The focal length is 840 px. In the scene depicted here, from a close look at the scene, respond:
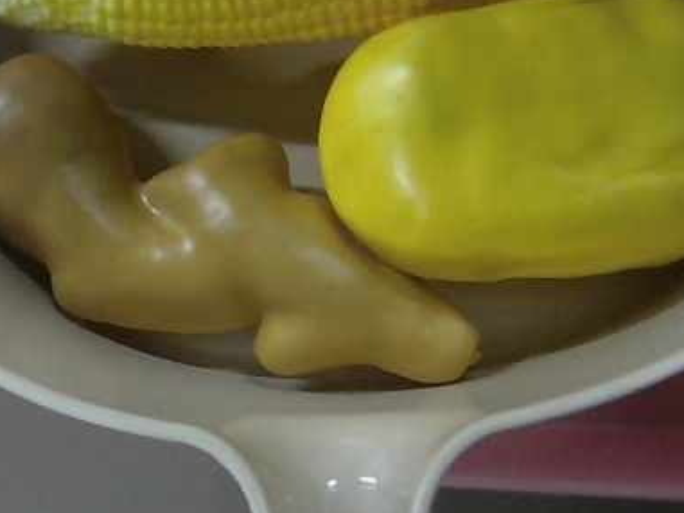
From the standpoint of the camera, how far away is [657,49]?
155 mm

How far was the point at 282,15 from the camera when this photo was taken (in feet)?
0.576

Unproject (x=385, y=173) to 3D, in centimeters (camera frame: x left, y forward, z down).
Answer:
(-0.8, 15.7, -1.6)

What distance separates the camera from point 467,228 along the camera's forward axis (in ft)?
0.512

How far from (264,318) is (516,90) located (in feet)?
0.227

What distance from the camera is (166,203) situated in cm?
18.1

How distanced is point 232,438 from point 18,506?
32.7 cm

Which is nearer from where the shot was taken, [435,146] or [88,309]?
[435,146]

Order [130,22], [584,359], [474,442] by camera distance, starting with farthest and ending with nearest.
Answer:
[130,22] → [584,359] → [474,442]

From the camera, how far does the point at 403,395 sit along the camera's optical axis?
6.54 inches

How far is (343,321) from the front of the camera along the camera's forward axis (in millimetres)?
174

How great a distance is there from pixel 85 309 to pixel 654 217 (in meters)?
0.118

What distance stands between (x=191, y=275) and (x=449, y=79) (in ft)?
0.218

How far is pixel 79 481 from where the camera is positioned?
41.2 centimetres

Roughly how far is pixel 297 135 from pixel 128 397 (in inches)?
3.37

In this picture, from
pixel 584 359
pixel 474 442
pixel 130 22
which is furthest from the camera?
pixel 130 22

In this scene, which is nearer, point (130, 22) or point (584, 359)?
point (584, 359)

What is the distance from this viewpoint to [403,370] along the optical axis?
0.580ft

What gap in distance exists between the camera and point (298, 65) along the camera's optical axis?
0.207 metres

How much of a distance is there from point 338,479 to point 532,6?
0.095m

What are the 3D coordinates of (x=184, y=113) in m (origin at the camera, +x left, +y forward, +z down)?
(0.041, 0.213, -0.037)

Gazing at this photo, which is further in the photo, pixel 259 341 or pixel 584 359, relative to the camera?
pixel 259 341

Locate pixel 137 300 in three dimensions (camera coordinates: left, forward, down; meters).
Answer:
(0.045, 0.180, 0.010)
